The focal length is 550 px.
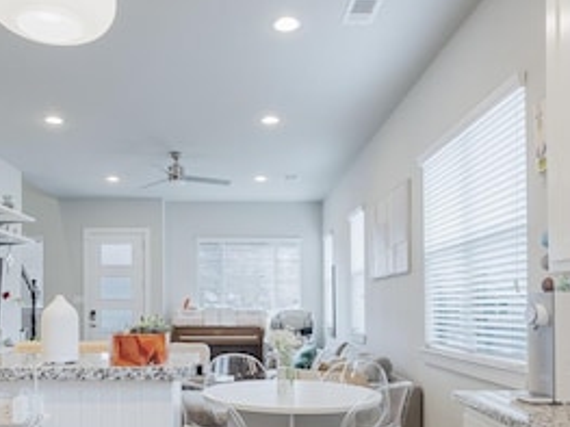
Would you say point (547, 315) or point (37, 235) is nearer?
point (547, 315)

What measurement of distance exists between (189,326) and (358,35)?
178 inches

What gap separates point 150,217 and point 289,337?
5.28 metres

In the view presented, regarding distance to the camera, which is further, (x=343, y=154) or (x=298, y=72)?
(x=343, y=154)

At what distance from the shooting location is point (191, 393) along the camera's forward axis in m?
2.85

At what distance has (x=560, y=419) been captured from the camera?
149 cm

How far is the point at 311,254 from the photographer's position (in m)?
8.13

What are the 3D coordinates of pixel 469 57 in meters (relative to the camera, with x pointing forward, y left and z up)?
(3.40, -1.01, 0.83)

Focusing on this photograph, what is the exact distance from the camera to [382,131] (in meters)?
5.17

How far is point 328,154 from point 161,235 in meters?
2.97

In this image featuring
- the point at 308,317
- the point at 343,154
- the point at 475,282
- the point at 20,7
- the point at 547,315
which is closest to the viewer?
the point at 20,7

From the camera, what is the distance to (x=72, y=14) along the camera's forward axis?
1.39m

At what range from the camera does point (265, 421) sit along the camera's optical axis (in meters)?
2.82

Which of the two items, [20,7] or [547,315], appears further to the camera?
[547,315]

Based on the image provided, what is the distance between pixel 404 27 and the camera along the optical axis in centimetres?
347

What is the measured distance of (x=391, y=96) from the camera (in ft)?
14.8

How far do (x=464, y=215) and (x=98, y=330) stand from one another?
5777 mm

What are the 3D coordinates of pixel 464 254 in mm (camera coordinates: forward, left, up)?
(3411, -1055, -277)

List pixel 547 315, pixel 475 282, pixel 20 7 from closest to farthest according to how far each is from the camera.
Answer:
1. pixel 20 7
2. pixel 547 315
3. pixel 475 282

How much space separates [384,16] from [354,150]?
102 inches

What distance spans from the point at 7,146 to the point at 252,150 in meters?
2.43

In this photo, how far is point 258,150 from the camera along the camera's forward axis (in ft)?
18.8

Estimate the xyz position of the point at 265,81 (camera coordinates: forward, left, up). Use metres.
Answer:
(4.11, 0.17, 0.89)
